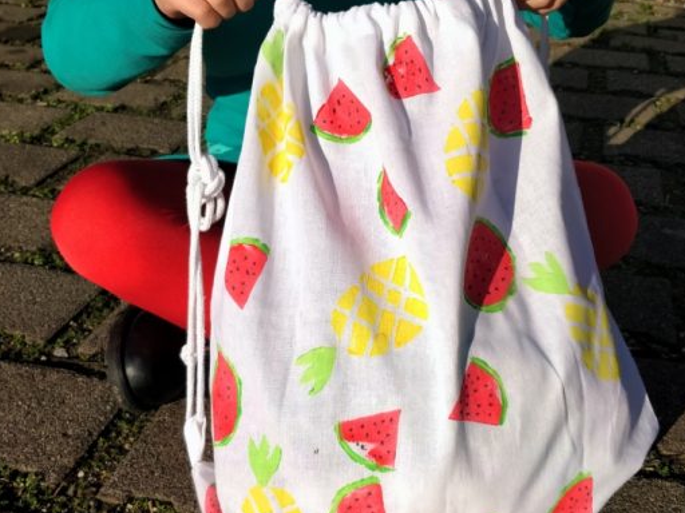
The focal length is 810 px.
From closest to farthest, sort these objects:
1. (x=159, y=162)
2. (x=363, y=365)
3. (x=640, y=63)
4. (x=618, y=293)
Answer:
1. (x=363, y=365)
2. (x=159, y=162)
3. (x=618, y=293)
4. (x=640, y=63)

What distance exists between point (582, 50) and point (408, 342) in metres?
3.42

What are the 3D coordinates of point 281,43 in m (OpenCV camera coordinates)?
(-0.09, -0.30, 1.17)

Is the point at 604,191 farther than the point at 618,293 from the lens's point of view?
No

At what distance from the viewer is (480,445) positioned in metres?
1.12

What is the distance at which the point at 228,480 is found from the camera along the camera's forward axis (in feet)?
3.85

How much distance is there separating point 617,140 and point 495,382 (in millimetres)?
2137

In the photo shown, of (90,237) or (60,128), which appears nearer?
(90,237)

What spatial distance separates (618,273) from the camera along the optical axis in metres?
2.13

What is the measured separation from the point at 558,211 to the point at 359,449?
1.54 feet

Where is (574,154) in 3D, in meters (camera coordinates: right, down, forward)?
(0.85, -0.37, 2.93)

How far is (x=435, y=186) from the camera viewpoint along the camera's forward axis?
1.16m

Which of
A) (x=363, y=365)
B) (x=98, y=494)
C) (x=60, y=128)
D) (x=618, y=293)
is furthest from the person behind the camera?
(x=60, y=128)

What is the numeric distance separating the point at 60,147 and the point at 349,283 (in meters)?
2.05

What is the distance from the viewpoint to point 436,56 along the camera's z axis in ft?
3.88

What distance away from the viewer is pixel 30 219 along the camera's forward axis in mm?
2368

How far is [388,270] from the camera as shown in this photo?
1.15 m

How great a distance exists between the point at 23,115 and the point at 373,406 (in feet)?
8.31

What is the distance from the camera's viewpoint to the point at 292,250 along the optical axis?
1.16 m

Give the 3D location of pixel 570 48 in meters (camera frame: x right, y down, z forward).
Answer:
(1.18, -1.07, 4.16)

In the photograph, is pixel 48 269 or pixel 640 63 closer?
pixel 48 269

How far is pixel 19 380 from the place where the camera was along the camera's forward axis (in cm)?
171

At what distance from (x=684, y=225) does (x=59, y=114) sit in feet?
7.57
